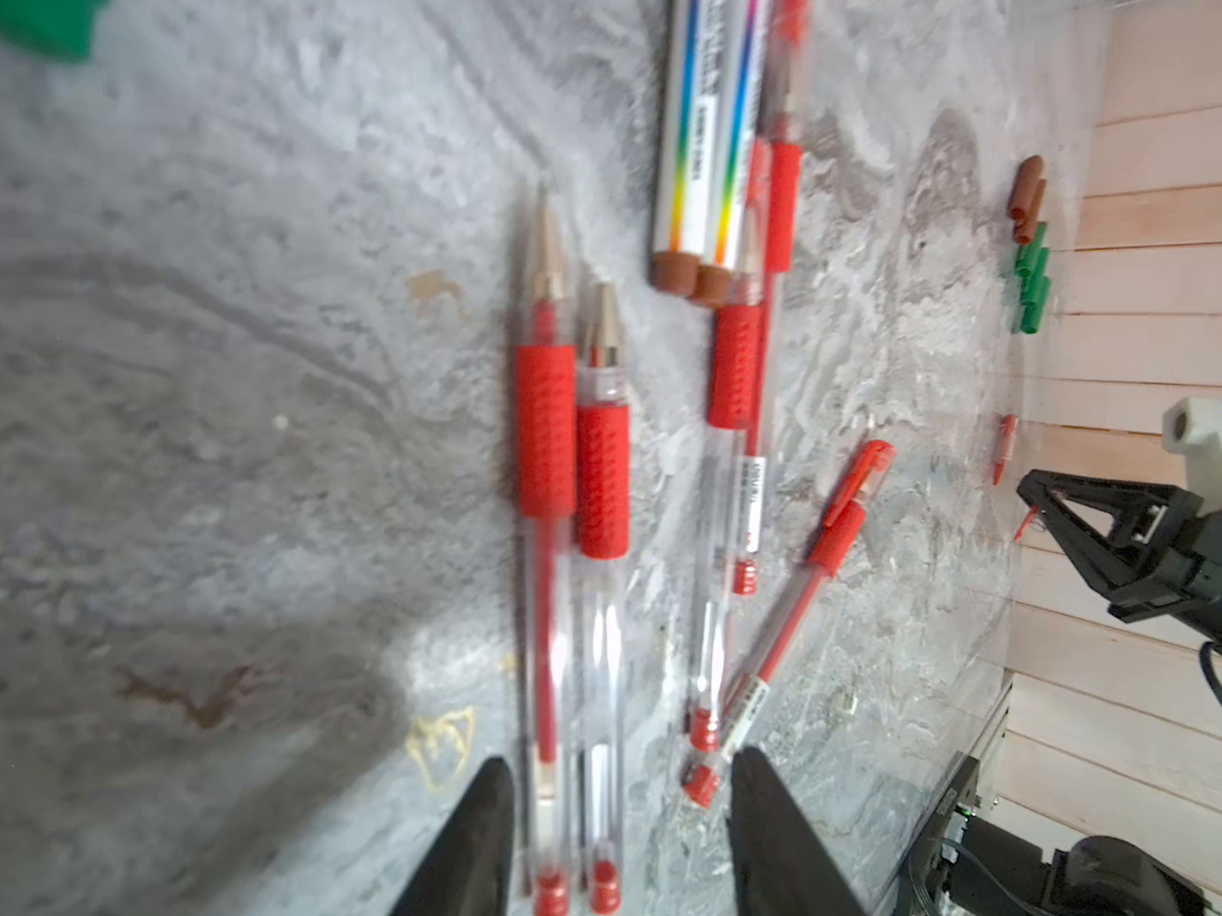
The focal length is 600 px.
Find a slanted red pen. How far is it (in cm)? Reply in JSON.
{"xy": [606, 473], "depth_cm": 11.5}
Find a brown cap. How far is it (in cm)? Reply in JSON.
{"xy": [671, 267], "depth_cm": 12.5}
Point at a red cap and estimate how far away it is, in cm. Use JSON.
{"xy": [606, 878], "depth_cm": 13.8}
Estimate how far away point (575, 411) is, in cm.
10.9
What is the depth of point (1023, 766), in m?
0.700
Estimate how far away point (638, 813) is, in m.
0.154
